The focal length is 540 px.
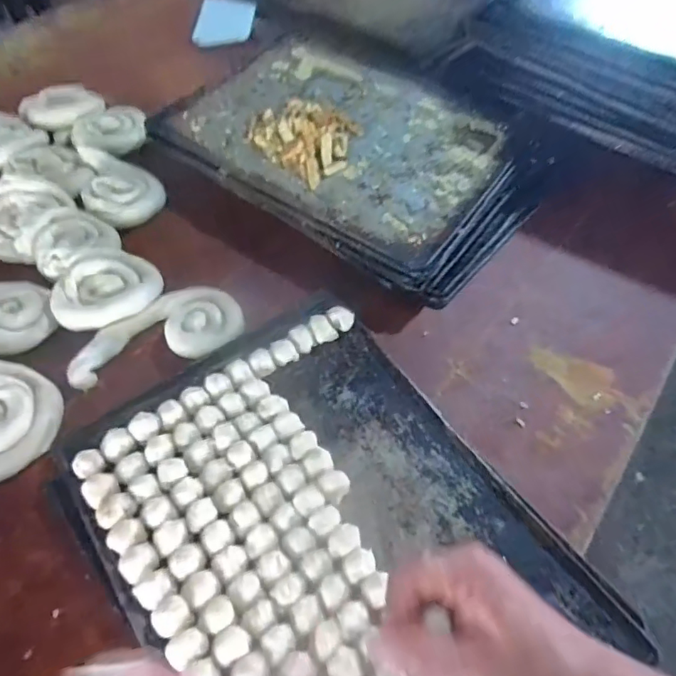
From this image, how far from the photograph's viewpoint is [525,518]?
0.49 m

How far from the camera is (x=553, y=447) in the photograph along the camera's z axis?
0.56 m

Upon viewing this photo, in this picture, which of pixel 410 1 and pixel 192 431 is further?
pixel 410 1

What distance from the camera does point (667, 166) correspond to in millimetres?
760

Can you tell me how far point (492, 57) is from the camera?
845 millimetres

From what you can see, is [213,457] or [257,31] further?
[257,31]

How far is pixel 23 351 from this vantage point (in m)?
0.58

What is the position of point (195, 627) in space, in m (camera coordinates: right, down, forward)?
(-0.112, 0.227, 0.419)

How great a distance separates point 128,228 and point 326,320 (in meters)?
0.31

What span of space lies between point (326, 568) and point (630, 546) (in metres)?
1.10

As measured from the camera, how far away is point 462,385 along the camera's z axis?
599 mm

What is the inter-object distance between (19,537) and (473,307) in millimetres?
535

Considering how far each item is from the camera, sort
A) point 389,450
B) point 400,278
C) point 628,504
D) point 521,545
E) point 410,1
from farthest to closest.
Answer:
point 628,504
point 410,1
point 400,278
point 389,450
point 521,545

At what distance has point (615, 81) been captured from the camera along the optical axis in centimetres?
72.7

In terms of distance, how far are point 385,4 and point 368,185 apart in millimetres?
527

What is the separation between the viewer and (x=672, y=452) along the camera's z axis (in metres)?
1.36

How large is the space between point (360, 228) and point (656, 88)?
0.44 meters

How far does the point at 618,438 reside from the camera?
1.851 feet

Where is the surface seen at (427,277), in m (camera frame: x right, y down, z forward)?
(0.103, -0.070, 0.618)

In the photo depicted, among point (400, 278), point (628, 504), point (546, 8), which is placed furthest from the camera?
point (628, 504)

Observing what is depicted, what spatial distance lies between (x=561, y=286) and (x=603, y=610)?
42.0 cm

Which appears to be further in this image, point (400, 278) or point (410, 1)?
point (410, 1)

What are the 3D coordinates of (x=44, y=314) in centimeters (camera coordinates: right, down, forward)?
(-33.1, -2.7, 60.3)
